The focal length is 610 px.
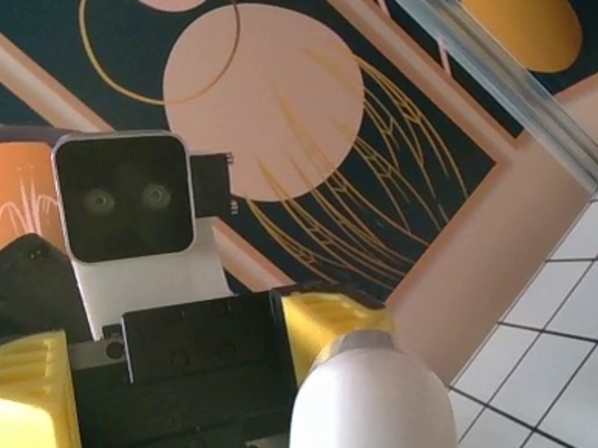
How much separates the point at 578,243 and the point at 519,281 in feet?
0.338

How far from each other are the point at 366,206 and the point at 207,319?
607 mm

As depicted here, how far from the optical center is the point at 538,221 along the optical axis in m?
0.833

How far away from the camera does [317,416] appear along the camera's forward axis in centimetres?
7.3

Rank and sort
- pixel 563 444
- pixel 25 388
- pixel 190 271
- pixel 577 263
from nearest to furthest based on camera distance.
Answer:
pixel 25 388, pixel 190 271, pixel 563 444, pixel 577 263

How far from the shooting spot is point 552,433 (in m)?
0.486

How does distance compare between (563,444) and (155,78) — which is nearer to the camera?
(563,444)

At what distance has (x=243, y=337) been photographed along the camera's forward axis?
0.705 ft

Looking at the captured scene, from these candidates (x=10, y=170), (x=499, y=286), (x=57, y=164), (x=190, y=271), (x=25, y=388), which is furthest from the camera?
(x=499, y=286)

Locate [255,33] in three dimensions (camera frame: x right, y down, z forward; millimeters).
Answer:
(-53, -241, 807)

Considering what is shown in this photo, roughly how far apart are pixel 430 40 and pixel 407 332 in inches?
15.59

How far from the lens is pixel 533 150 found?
0.844m

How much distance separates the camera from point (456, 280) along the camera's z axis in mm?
809

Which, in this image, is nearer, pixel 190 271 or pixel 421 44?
pixel 190 271

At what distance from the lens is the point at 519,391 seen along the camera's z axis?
1.886 feet

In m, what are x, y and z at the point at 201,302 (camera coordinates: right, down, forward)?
(-0.034, 0.028, 0.217)

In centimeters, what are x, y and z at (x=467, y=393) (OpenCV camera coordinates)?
(19.1, 19.2, 66.5)

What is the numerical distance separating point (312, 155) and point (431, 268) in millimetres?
217

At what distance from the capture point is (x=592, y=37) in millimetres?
685

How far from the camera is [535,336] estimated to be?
62.9cm

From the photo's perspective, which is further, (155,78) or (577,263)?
(155,78)

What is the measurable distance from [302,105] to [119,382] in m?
0.643

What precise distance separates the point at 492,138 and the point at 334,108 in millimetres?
224
